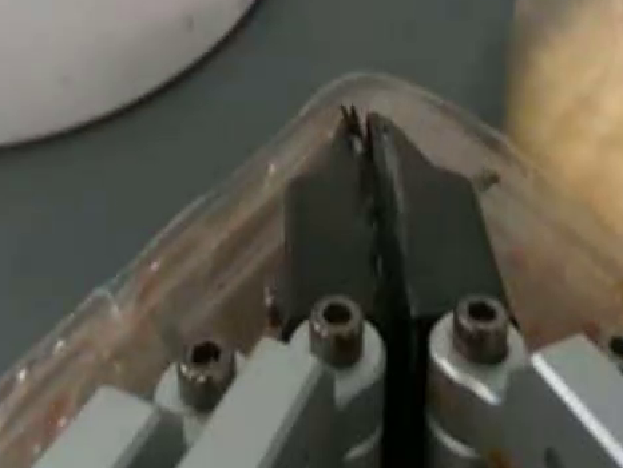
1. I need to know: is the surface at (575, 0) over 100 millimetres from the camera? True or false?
True
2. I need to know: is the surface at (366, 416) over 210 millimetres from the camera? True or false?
False
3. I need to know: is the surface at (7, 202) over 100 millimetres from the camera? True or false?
True
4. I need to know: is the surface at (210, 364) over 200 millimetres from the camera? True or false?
False
